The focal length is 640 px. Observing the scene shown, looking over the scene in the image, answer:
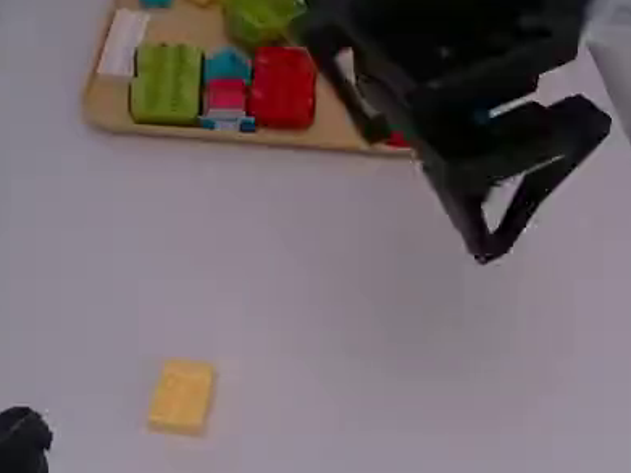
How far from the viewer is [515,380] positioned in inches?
17.80

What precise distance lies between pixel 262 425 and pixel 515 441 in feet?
0.558

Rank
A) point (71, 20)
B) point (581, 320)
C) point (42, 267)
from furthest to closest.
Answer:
point (71, 20) > point (581, 320) > point (42, 267)

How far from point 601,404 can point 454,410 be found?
0.370ft

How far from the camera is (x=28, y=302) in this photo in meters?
0.439

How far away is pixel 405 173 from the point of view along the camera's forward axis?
56.0cm

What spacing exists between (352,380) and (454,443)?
7.8cm

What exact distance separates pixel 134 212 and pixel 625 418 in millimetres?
394

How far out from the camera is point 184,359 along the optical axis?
428 millimetres

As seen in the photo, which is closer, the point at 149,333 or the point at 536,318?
the point at 149,333

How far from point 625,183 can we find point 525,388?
262mm

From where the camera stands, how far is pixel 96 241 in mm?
475

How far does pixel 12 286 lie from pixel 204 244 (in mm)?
134

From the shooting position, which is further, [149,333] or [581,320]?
[581,320]

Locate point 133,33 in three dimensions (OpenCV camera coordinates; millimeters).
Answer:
(-175, -196, 608)

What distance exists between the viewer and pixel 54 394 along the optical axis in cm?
40.5

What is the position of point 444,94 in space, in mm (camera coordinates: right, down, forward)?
(41, -45, 196)

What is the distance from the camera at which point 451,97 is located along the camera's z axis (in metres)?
0.197

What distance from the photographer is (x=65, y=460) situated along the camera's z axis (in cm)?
38.3

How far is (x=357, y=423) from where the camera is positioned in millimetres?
418

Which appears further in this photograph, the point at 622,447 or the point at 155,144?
the point at 155,144

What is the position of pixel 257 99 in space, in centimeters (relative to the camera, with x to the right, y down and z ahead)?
(-5.0, -12.0, 55.1)

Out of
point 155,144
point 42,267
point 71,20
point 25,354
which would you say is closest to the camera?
point 25,354
